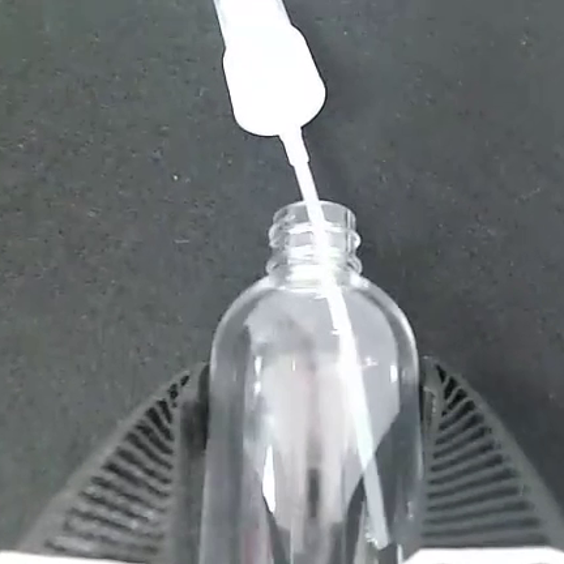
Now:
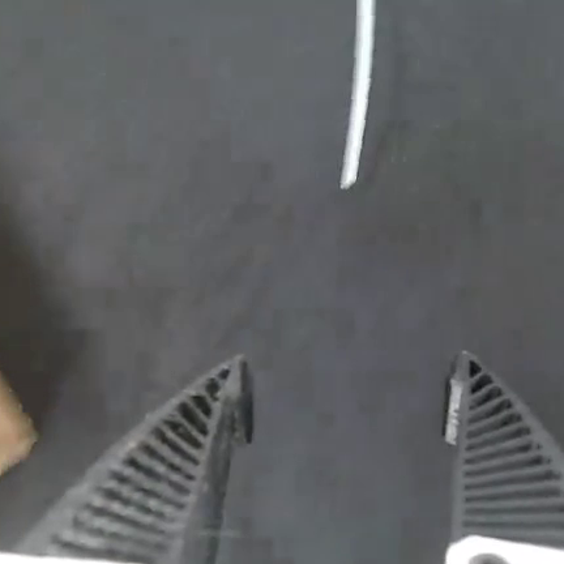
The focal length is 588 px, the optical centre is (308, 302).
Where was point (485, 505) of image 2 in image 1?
on the gripper
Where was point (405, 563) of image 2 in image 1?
out of view
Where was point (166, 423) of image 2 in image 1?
on the gripper
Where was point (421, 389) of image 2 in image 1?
out of view
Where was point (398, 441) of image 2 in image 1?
out of view
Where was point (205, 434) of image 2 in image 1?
on the gripper
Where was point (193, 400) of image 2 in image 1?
on the gripper
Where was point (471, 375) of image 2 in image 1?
on the gripper
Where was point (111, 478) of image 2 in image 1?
on the gripper
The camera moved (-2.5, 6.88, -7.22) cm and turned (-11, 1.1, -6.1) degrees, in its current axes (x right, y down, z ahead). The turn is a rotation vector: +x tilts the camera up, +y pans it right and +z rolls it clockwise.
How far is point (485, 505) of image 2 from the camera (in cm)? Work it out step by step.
In image 1: it moves with the camera, so can't triangulate
Depth ≈ 8.9 cm
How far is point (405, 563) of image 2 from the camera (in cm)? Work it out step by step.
In image 1: out of view, so can't triangulate
Depth ≈ 19.3 cm
